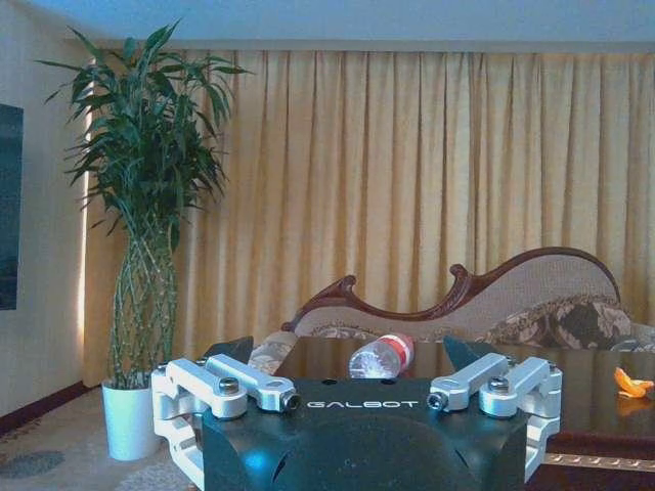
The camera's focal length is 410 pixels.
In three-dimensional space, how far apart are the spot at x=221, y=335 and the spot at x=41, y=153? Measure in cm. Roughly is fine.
150 cm
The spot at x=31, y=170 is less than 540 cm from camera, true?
yes
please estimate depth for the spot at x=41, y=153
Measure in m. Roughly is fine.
2.33 m
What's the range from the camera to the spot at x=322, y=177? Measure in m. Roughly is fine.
2.63 m
